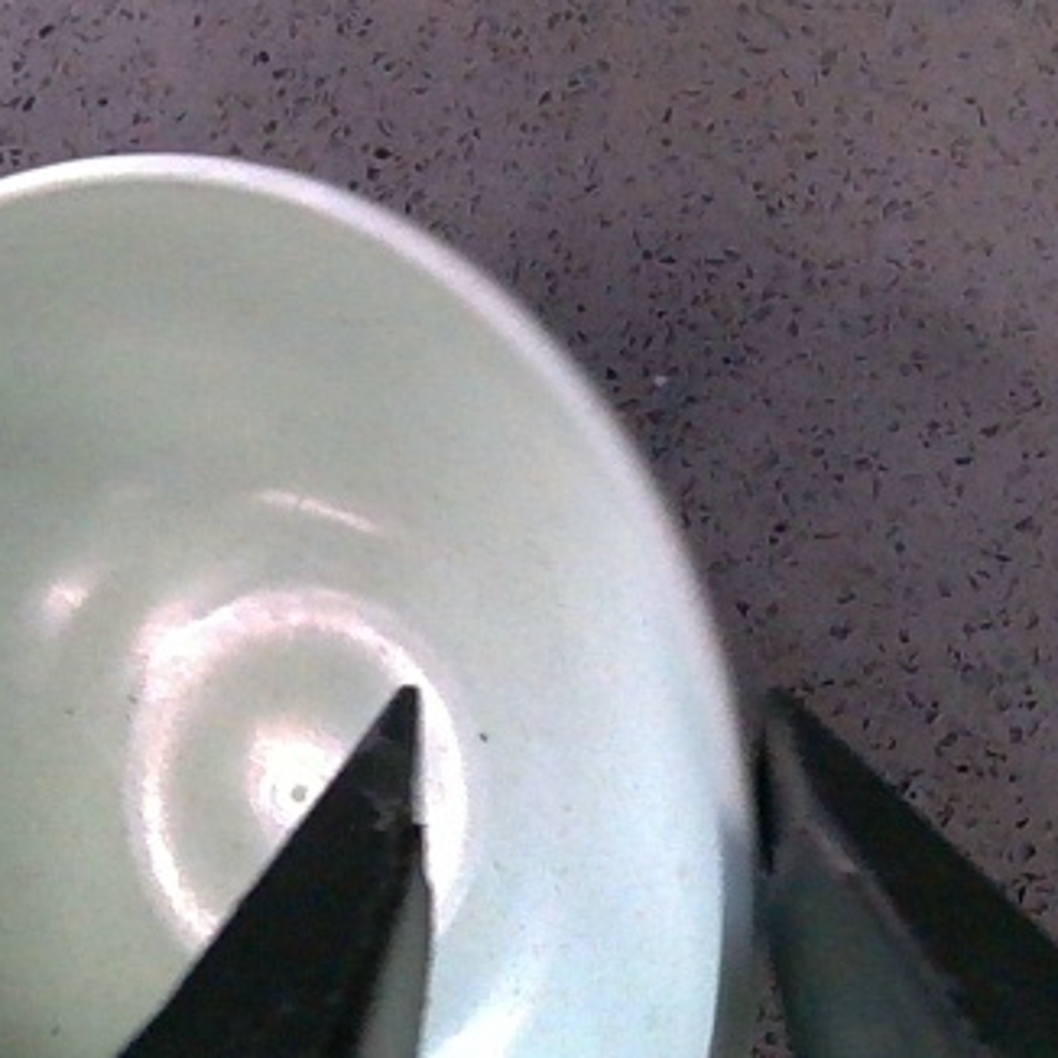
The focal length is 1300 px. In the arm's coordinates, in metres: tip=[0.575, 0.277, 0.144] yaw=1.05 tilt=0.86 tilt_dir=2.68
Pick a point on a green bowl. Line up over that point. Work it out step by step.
Green bowl: at (34, 569)
Spot straight below the gripper: (552, 783)
Error right in the picture ≈ -0.066 m
Error up in the picture ≈ 0.025 m
Picture right, in the arm's axes = (cos(yaw), sin(yaw)) = (cos(1.05), sin(1.05)) = (0.498, 0.867)
Picture up, in the arm's axes = (-sin(yaw), cos(yaw)) = (-0.867, 0.498)
Move = error right · picture right + error up · picture up = -0.066 · (0.498, 0.867) + 0.025 · (-0.867, 0.498) = (-0.055, -0.045) m
Target = tip + move = (0.575, 0.277) + (-0.055, -0.045) = (0.520, 0.232) m
Length of the move = √((-0.055)² + (-0.045)²) = 0.071 m
Lined up to begin with (within 0.02 m)? 0.071 ≥ 0.02, so no
